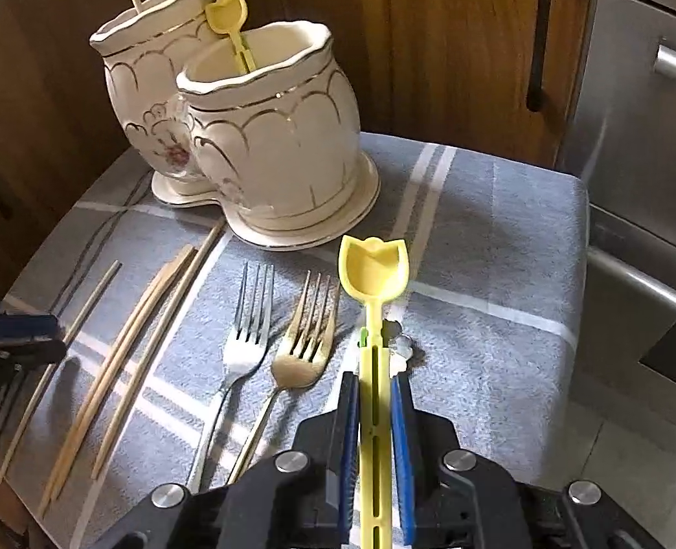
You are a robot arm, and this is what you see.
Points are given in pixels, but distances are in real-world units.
From the spot at pixel column 304, row 126, how far is the spot at pixel column 498, row 258? No need to be exact. Spell it out. Thirteen centimetres.
What is the Euclidean distance between the spot at pixel column 656, row 21 and the spot at pixel column 175, row 226? No need to be exact. Spell it out. Thirty-nine centimetres.
Taking the spot at pixel column 498, row 258 as the closer one, how much farther is the spot at pixel column 365, row 24? No need to be exact. Spell it out. Fourteen centimetres.
How much more distant than the spot at pixel column 304, row 126 is the spot at pixel column 525, row 126? No need to be exact. Spell it out. Fifteen centimetres.
What's the range from the camera to the spot at pixel column 656, row 21? No need to be exact. Spell it out. Seventeen centimetres.
What is the depth separation between the spot at pixel column 453, row 402 and the spot at pixel column 175, row 226, the farther of the two? No need to be exact. Spell it out. Eleven centimetres.
